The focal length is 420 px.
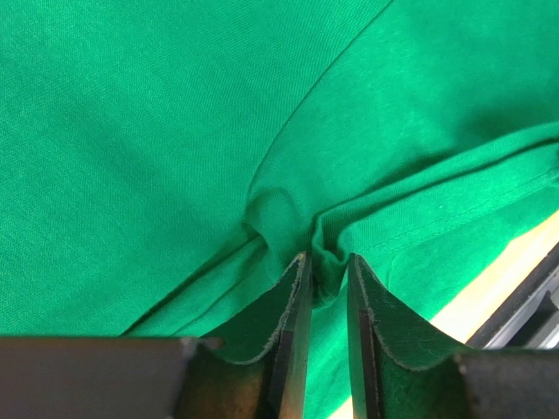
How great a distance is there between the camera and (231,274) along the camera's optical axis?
0.156m

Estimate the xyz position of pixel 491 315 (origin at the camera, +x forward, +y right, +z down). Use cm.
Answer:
(22.1, 11.9, 6.0)

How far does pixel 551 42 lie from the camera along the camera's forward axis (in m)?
0.169

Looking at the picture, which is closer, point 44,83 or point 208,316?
point 44,83

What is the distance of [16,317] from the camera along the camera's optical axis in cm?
14.3

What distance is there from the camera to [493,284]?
21.3 centimetres

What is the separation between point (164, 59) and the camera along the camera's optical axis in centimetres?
13.4

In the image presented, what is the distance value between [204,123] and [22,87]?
1.98 inches

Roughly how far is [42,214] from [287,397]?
0.343 ft

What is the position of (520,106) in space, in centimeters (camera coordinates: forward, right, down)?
(17.1, 10.5, -4.5)

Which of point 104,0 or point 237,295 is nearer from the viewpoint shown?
point 104,0

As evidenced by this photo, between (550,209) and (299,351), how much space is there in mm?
171

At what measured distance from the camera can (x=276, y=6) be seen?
0.138m

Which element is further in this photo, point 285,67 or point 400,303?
point 285,67

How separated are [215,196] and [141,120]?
33 mm

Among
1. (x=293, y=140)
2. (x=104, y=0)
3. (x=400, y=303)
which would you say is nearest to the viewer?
(x=400, y=303)

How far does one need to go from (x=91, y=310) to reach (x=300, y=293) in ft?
0.265

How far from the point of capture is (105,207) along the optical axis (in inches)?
5.55

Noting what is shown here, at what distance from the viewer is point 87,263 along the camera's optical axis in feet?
0.472

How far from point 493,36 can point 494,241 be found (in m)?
0.092

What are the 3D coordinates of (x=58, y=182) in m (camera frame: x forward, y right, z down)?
(0.136, -0.067, -0.008)

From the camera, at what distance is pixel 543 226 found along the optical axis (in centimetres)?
21.5

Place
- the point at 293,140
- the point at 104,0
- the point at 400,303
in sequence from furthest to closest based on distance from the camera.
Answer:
1. the point at 293,140
2. the point at 104,0
3. the point at 400,303
